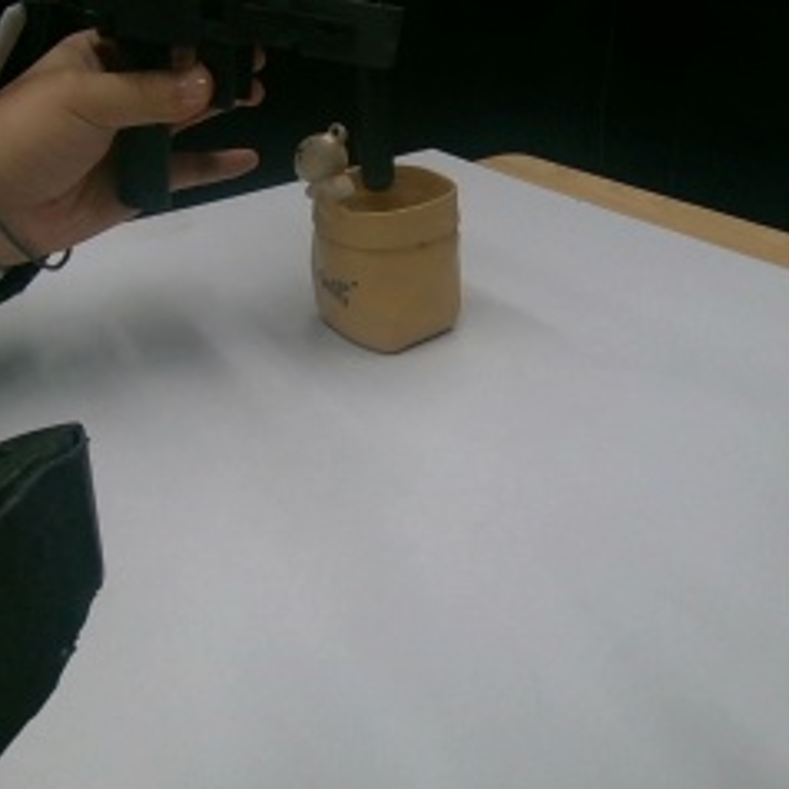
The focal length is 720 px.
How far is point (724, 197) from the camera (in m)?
1.393
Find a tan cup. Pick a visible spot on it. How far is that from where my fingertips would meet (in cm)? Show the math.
Where the fingertips would meet: pixel (436, 453), depth ≈ 11.2 cm
Tan cup: pixel (389, 230), depth ≈ 33.6 cm
Ahead = object depth − fingertip depth = 33.6 − 11.2 = 22.4 cm
Right of the fingertips ≈ -0.4 cm
Down from the fingertips ≈ -8.7 cm
Straight-line distance = √(ahead² + right² + down²) = √(22.4² + (-0.4)² + (-8.7)²) = 24.0 cm
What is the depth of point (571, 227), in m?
0.502
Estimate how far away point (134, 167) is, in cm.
33.4
